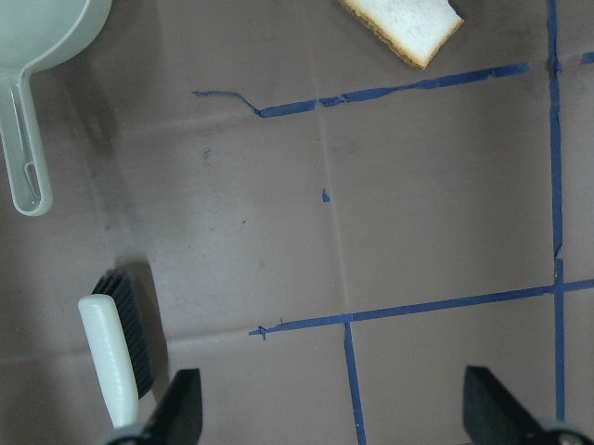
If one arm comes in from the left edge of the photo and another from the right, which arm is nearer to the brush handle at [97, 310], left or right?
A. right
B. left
B
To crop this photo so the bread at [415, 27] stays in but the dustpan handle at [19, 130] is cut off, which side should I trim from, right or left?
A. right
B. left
B
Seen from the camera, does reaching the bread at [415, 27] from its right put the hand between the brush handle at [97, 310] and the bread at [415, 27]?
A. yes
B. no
B
